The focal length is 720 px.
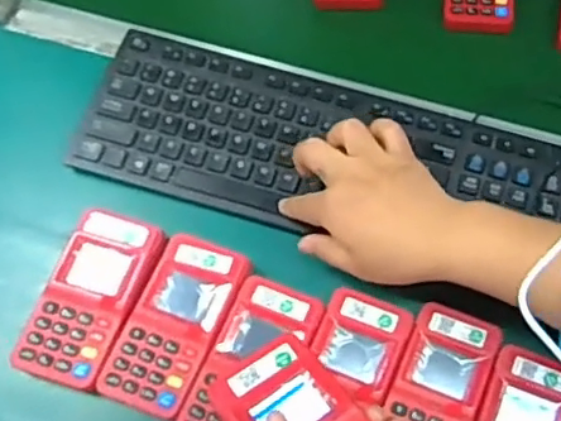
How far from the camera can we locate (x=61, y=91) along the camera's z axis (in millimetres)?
627

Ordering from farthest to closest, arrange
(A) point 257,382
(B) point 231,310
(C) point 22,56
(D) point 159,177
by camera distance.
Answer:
(C) point 22,56, (D) point 159,177, (B) point 231,310, (A) point 257,382

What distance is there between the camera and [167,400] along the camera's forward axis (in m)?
0.504

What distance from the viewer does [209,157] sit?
1.883ft

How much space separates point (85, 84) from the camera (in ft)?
2.058

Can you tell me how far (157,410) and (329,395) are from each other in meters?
0.144

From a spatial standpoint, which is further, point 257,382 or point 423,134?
point 423,134

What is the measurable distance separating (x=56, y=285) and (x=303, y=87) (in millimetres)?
230

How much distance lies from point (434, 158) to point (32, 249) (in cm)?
30.2

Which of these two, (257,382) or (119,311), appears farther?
(119,311)

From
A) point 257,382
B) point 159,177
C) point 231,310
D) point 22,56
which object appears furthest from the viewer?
point 22,56

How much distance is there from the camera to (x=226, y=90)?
0.591 m

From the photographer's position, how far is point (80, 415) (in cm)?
54.0

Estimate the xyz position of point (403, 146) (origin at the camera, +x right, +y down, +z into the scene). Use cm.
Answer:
(8.5, -4.4, 48.1)

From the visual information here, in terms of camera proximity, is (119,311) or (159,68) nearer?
(119,311)

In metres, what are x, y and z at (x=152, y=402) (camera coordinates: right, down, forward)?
(-0.079, 0.127, 0.506)

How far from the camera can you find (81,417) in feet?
1.771

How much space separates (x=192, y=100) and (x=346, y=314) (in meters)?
0.215

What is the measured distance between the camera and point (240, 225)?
55.6 centimetres

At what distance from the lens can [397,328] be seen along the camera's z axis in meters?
0.491

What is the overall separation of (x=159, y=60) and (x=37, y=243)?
0.555 ft

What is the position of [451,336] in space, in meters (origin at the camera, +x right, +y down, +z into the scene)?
(0.119, 0.087, 0.481)
